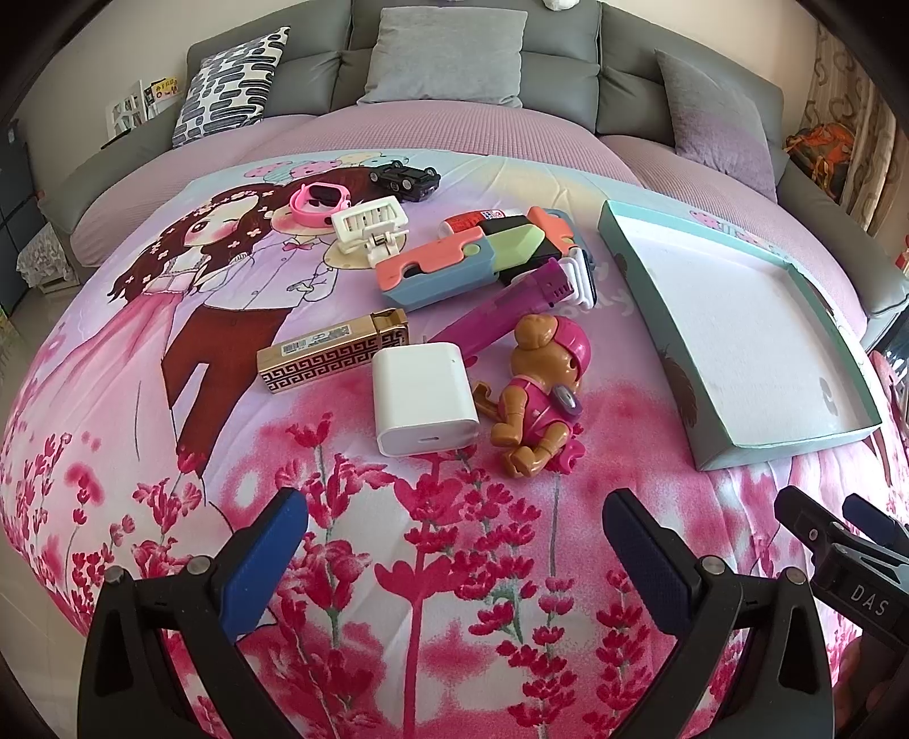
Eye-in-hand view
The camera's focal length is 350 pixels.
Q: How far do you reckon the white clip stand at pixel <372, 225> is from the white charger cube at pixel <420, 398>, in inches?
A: 5.6 in or so.
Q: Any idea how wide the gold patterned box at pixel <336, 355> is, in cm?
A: The gold patterned box at pixel <336, 355>: about 2.3 cm.
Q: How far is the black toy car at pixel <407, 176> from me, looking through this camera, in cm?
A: The camera is 26.5 cm from the black toy car at pixel <407, 176>.
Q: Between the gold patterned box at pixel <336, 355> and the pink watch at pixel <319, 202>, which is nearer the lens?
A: Looks like the gold patterned box.
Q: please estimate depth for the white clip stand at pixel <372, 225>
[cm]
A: Its depth is about 21.2 cm.
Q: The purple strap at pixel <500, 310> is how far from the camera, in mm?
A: Roughly 160 mm.
